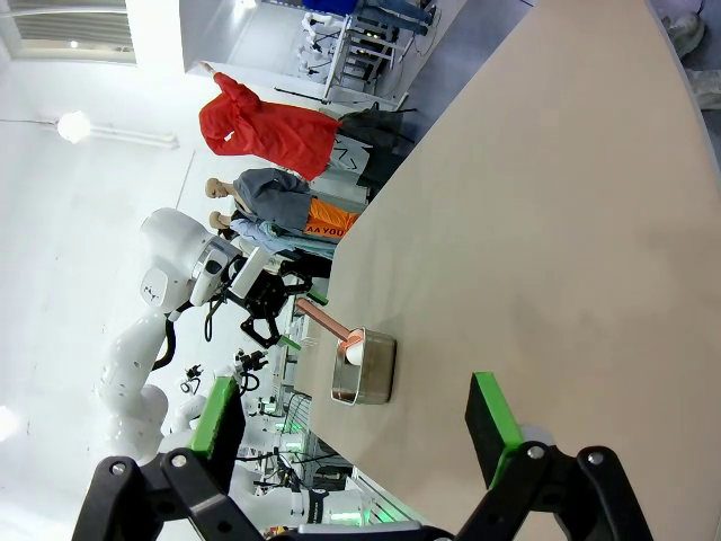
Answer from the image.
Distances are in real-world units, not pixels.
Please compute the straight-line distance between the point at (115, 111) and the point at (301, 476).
4.33m
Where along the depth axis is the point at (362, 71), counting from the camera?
4.34m
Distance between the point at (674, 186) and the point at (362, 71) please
4.76m
